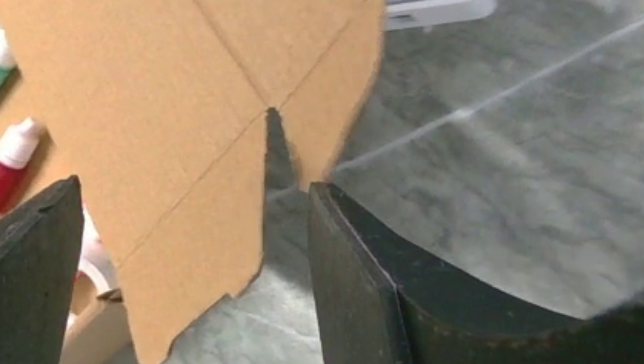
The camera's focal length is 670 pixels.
**Question:** depth of the spot at pixel (88, 92)
In mm, please. A rough figure will do. Number only.
**Answer:** 236

**Question:** Please tell me the depth of the spot at pixel (475, 327) as seen from the camera. In mm, please. A rough figure will do. Number only.
**Answer:** 68

**Question:** What distance is the spot at pixel (464, 349) from the camera at (mm)? A rough figure will do. Number only.
**Answer:** 59

**Question:** Give me the direct distance from the spot at pixel (475, 327) to the spot at pixel (88, 92). In mm, please. A rough figure will do. Number only.
**Answer:** 202

**Question:** Depth to the spot at pixel (129, 51), please. In mm, please. A rough figure will do. Number only.
**Answer:** 224

**Question:** Can you tell how far the spot at pixel (185, 20) is from the camera (mm)? A rough figure will do. Number only.
**Answer:** 209

**Question:** distance from camera to the spot at pixel (575, 95) (mm)? A rough figure will do. Number only.
**Answer:** 221

